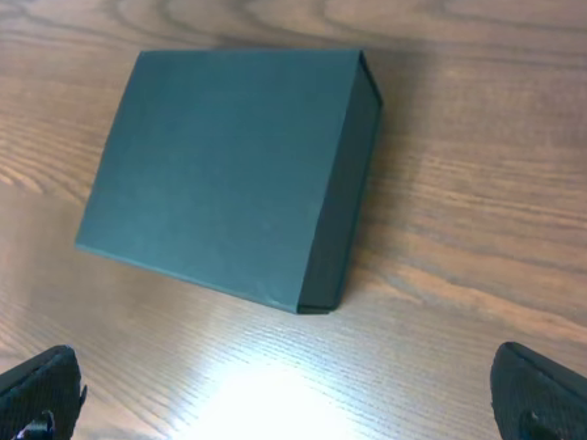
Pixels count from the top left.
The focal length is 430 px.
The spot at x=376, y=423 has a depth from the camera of 313 millimeters.
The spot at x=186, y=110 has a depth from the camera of 330 millimeters.
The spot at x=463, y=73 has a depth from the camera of 342 millimeters.
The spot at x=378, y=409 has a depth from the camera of 315 millimeters.
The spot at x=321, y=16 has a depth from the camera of 404 millimeters.
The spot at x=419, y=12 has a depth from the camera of 367 millimeters.
